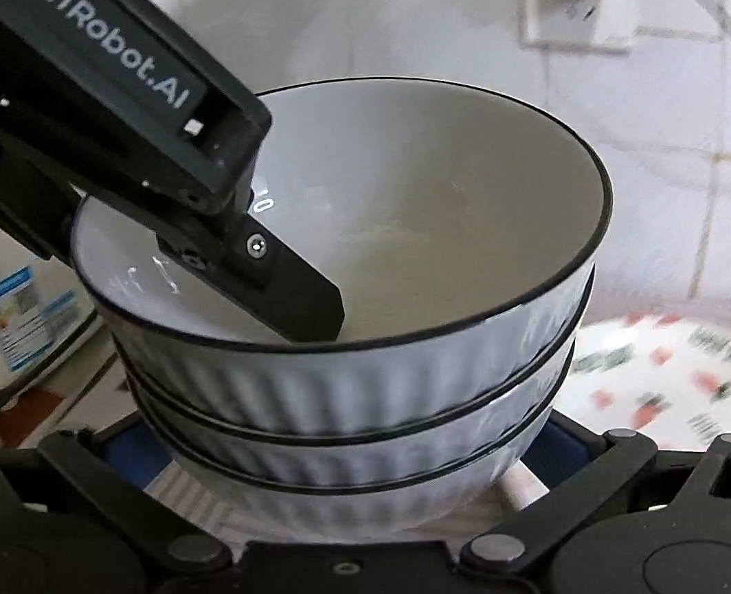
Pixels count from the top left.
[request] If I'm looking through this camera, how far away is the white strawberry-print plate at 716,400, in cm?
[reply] 23.9 cm
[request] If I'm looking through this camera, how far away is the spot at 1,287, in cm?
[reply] 28.4 cm
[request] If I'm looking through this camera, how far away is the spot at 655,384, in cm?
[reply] 26.2 cm
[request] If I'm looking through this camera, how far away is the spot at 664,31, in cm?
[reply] 30.1 cm
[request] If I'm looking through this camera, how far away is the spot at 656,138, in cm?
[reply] 34.5 cm
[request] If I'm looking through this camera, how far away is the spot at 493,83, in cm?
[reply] 36.2 cm
